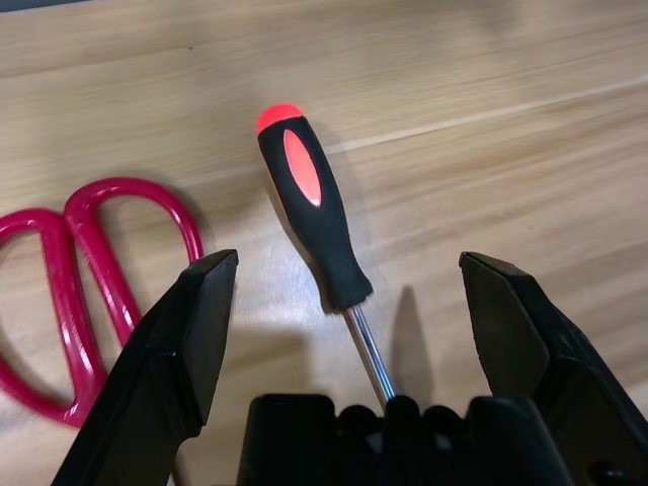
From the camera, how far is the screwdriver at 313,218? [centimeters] roughly 15.4 centimeters
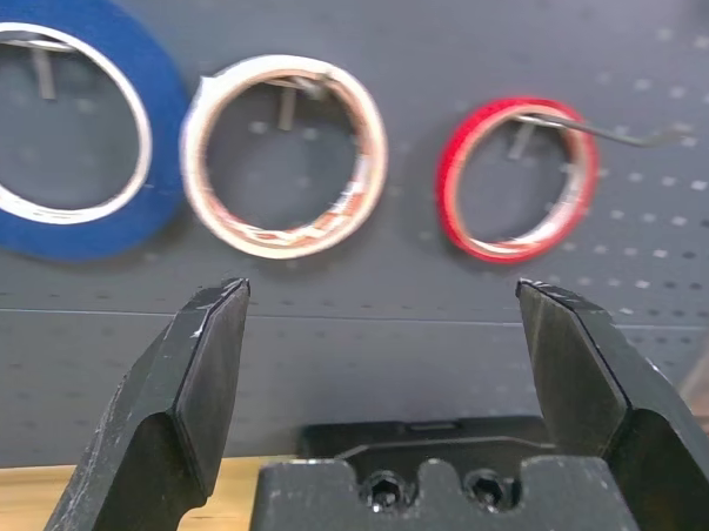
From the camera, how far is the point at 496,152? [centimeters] roughly 24.9 centimeters
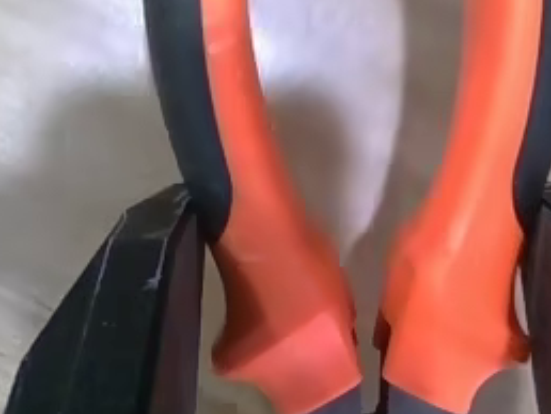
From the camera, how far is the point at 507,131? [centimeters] roughly 10.6 centimeters
